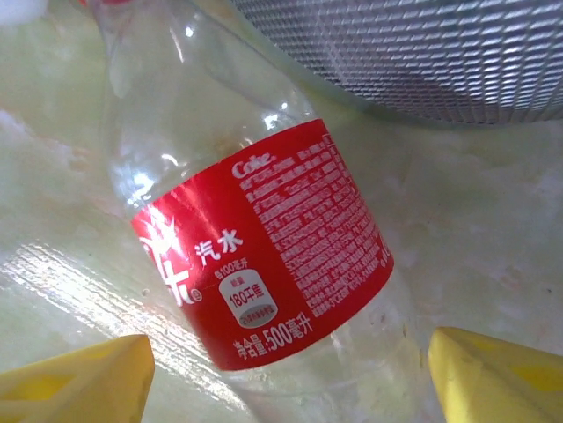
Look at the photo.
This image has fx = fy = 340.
how far the red-labelled bottle at (264, 256) from gripper fingers
[centimeters] Answer in a sentence.
The red-labelled bottle at (264, 256) lies roughly 3.0 centimeters from the fingertips.

